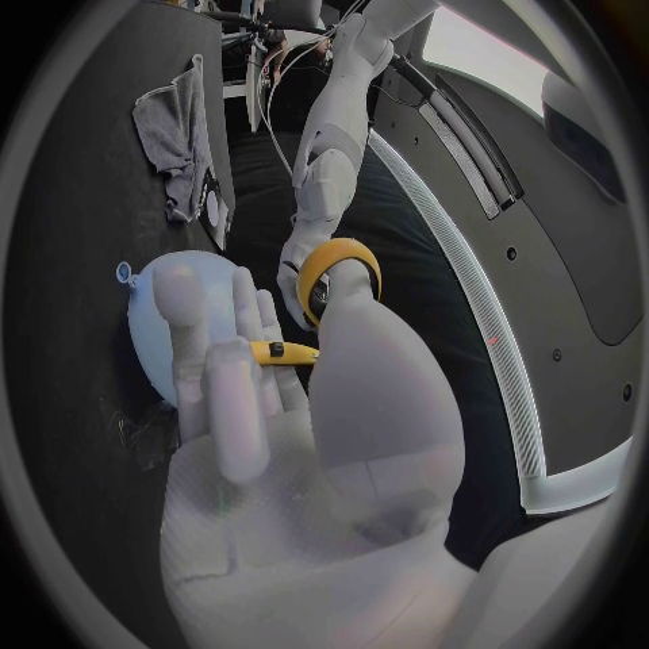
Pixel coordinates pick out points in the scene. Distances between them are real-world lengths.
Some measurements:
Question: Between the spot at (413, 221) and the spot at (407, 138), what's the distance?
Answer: 0.90 m.

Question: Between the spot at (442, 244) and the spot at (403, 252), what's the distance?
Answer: 0.55 m.

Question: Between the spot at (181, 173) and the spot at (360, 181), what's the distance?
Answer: 1.74 m.

